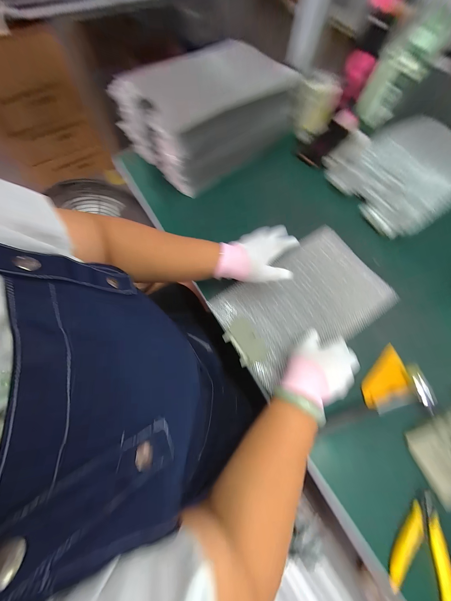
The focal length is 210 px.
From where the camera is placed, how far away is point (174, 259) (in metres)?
0.341

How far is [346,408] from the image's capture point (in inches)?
13.50

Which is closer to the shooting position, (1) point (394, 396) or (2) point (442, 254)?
(1) point (394, 396)

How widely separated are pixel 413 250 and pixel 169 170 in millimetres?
668

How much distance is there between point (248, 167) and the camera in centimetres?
52.7

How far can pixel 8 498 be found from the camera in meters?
0.108

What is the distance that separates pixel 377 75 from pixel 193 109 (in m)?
0.470

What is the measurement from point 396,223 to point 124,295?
0.580 metres

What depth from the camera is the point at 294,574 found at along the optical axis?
378 millimetres

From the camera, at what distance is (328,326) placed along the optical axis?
1.347 feet

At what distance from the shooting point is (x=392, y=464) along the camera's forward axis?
33.5 centimetres

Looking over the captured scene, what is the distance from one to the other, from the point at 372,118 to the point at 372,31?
0.568 ft

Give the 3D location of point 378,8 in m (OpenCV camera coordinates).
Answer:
(0.346, -0.659, 0.472)

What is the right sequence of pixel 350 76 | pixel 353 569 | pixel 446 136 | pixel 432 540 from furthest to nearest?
pixel 350 76 → pixel 446 136 → pixel 353 569 → pixel 432 540

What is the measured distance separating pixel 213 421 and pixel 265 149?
0.662m

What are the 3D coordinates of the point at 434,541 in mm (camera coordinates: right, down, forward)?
(286, 330, 287)

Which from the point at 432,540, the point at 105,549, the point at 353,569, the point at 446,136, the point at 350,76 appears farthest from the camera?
the point at 350,76

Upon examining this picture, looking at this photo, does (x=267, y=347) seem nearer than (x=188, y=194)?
Yes

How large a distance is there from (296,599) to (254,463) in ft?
1.231

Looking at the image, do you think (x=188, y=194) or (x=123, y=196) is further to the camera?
(x=123, y=196)

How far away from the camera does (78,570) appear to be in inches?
4.45

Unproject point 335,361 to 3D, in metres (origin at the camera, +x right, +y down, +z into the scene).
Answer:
(0.176, 0.097, 0.334)

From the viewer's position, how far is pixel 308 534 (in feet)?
1.348
